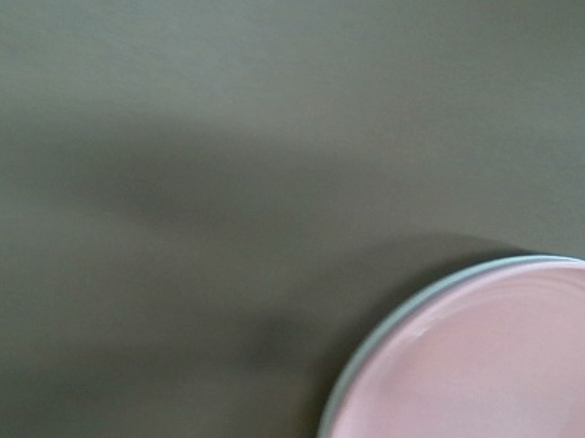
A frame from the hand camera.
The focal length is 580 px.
Of the beige plate at <353, 363> and the spot at pixel <83, 125>, the one farther from the camera is the beige plate at <353, 363>.
Of the spot at pixel <42, 169> and the spot at pixel <464, 346>, the camera is farther from the spot at pixel <464, 346>.
In camera coordinates, the spot at pixel <200, 410> has a depth of 10.8 inches.
From the lens, the spot at pixel <480, 5> is about 10.3 inches away.
The z-distance from the camera to the spot at pixel <256, 182> is 10.1 inches.
From the lens, the spot at pixel <342, 259> is about 10.8 inches away.
The straight-line distance between the spot at pixel <83, 125> and the beige plate at <353, 363> is 6.3 inches.
